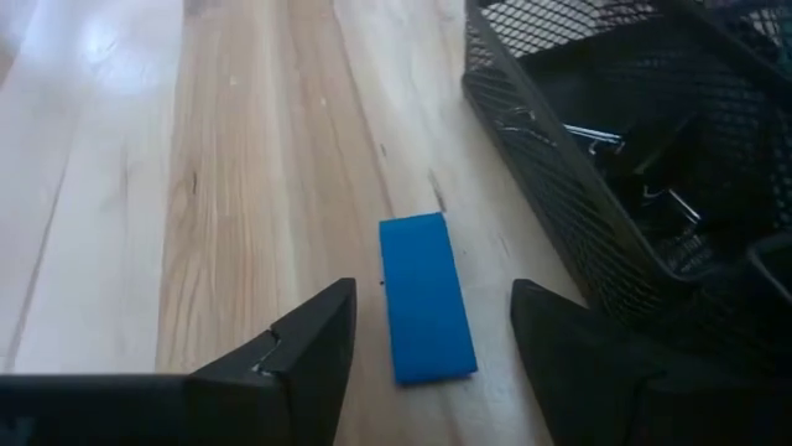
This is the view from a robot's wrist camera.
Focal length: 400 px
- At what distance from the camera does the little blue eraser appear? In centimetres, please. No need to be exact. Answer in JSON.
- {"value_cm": 11}
